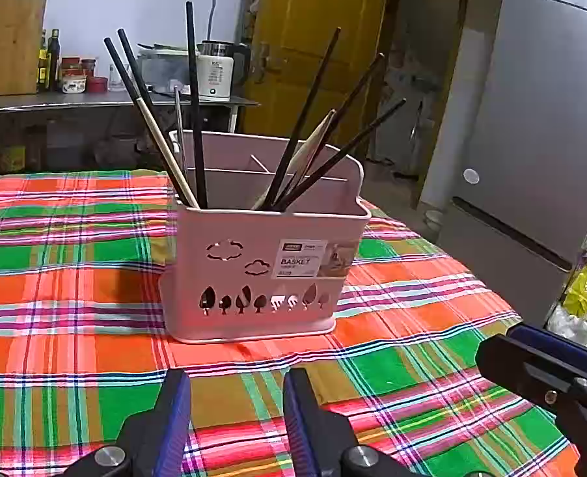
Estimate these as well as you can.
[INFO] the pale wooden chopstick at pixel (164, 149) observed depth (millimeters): 229
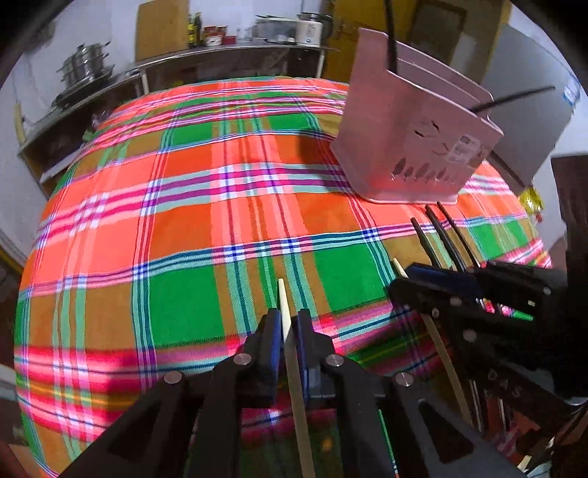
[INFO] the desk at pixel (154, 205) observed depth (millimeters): 150
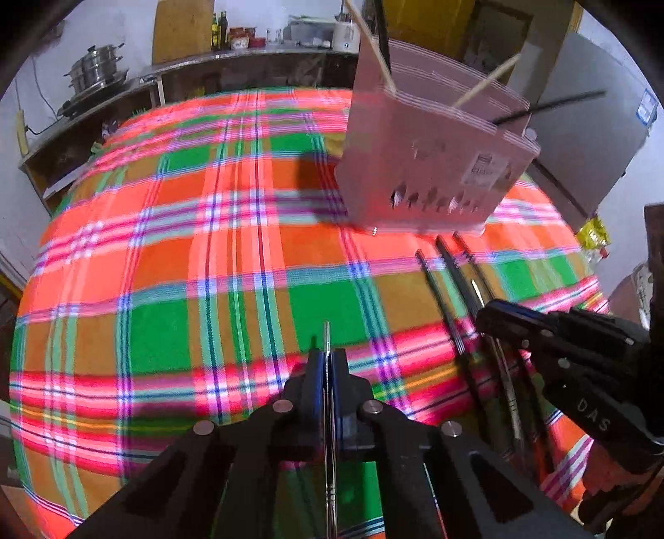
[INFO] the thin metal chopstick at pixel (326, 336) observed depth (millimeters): 142
